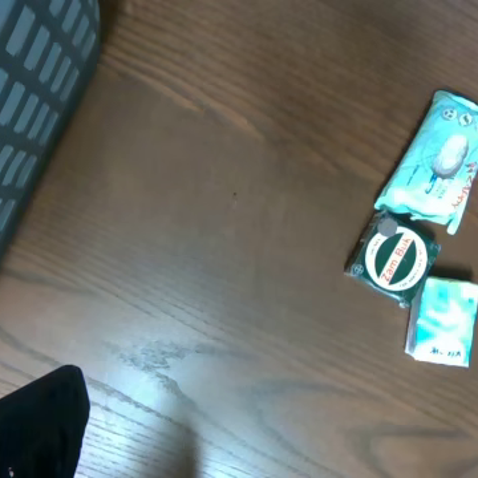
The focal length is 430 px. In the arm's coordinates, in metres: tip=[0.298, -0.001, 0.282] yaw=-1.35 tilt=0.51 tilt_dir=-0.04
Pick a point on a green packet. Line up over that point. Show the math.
Green packet: at (396, 252)
Going straight down, the gripper lands at: (243, 289)
Error right in the picture ≈ 0.131 m
Error up in the picture ≈ 0.034 m
Picture right, in the arm's axes = (cos(yaw), sin(yaw)) = (cos(-1.35), sin(-1.35)) = (0.219, -0.976)
Picture up, in the arm's axes = (-sin(yaw), cos(yaw)) = (0.976, 0.219)
Move = error right × picture right + error up × picture up = 0.131 × (0.219, -0.976) + 0.034 × (0.976, 0.219) = (0.062, -0.120) m
Target = tip + move = (0.298, -0.001) + (0.062, -0.120) = (0.360, -0.121) m
Distance to move = √(0.062² + (-0.120)²) = 0.135 m
Already lined up (within 0.02 m)? 0.135 ≥ 0.02, so no
